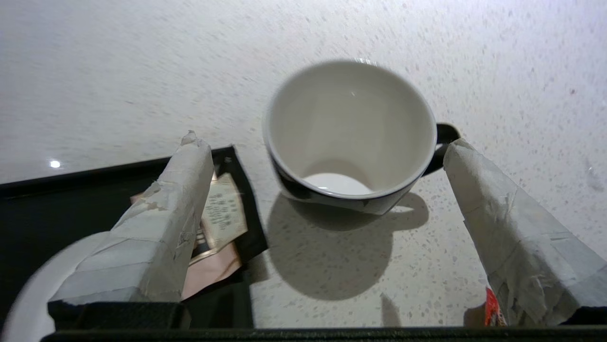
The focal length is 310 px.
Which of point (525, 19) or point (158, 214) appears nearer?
point (158, 214)

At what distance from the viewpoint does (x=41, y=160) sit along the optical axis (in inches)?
10.02

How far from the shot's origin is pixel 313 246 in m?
0.223

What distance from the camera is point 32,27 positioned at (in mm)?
334

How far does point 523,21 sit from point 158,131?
40.8cm

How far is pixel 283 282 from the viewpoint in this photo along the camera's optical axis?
0.212m

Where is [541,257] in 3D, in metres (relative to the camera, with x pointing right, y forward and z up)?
(0.055, 0.069, -0.020)

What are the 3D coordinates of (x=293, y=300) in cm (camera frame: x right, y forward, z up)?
(-0.7, 20.7, -8.7)

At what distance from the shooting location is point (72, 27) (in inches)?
13.28

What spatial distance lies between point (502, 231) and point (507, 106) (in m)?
0.259

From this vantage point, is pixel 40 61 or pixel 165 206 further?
pixel 40 61

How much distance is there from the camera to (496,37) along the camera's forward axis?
13.01 inches

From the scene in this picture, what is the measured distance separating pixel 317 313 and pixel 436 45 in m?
0.290

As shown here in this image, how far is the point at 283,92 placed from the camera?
0.169 m

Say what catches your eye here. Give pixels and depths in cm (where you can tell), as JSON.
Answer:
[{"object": "counter", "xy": [95, 71], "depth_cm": 30.5}, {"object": "mug", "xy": [351, 138]}]

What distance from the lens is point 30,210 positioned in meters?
0.230

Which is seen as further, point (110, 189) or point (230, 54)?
point (230, 54)

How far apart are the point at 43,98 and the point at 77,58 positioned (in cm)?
5.6
